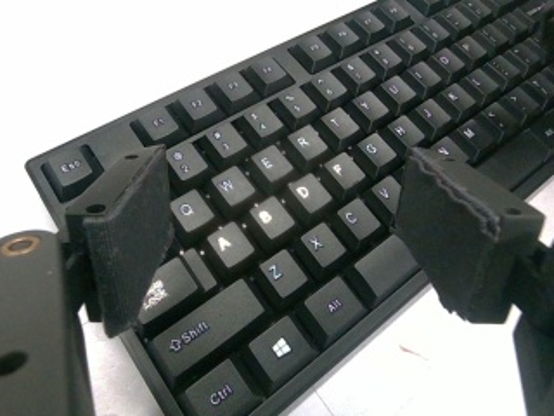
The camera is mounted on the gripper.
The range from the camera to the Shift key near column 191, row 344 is 0.12 metres.
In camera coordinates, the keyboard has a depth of 0.13 metres.
